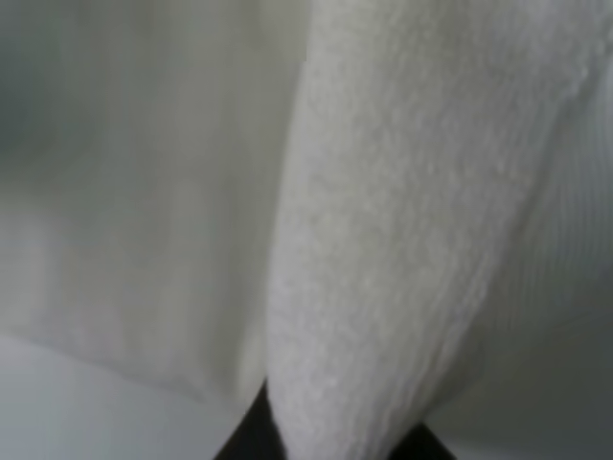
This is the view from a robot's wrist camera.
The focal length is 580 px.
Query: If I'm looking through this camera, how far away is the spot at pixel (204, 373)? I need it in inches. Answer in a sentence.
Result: The distance from the camera to the spot at pixel (204, 373) is 9.4 in.
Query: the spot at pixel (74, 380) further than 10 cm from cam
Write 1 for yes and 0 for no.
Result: 1
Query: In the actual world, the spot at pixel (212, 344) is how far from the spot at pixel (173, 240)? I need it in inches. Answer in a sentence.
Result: The segment joining the spot at pixel (212, 344) and the spot at pixel (173, 240) has a length of 1.8 in.
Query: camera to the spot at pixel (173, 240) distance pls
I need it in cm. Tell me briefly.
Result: The spot at pixel (173, 240) sits 22.9 cm from the camera.
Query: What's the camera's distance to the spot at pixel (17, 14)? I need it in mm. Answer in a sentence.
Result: In camera coordinates, the spot at pixel (17, 14) has a depth of 231 mm.
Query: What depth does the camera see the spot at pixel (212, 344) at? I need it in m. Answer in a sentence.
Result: Measured from the camera, the spot at pixel (212, 344) is 0.234 m away.
